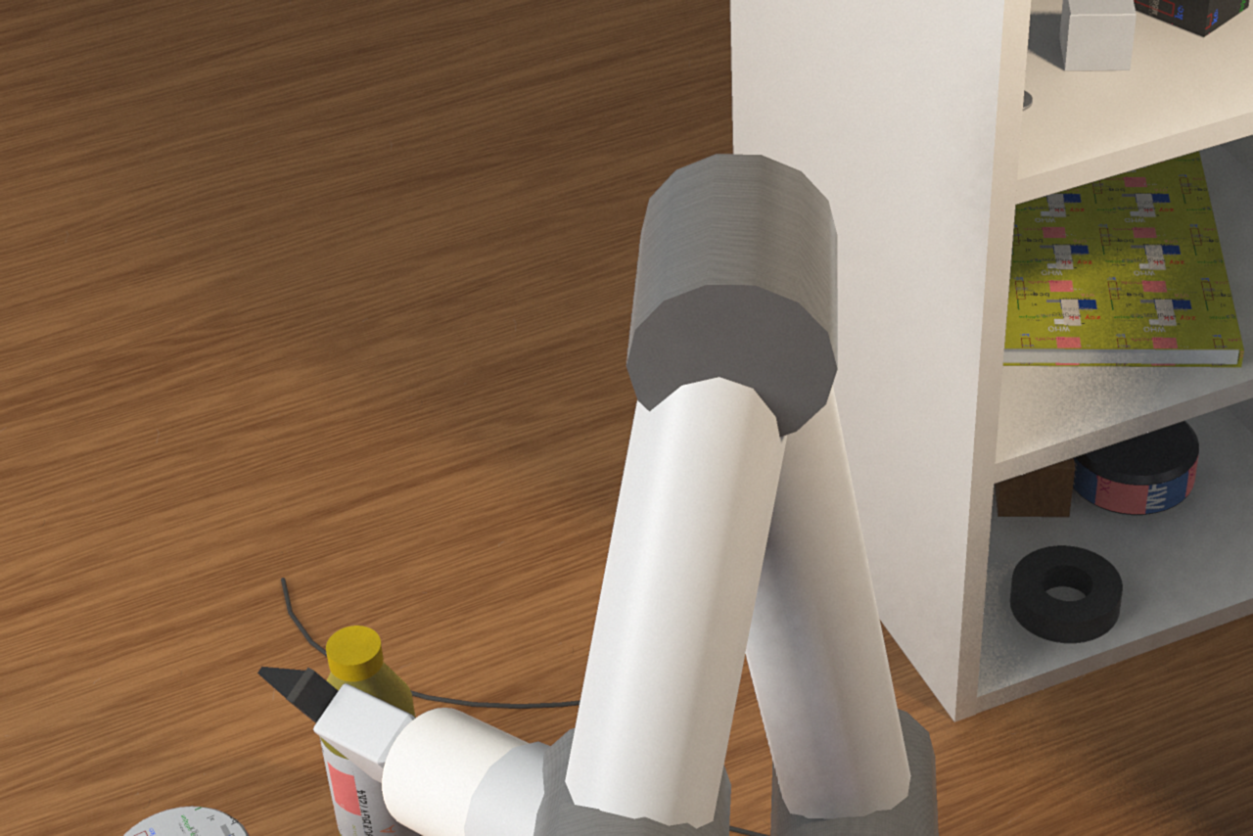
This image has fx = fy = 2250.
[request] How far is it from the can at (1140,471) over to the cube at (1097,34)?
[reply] Just about 0.38 m.
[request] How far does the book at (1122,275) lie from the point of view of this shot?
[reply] Depth: 1.35 m.
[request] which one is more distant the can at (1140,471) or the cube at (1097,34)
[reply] The can, I'd say.
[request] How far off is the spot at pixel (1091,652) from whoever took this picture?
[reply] Close to 1.39 m.
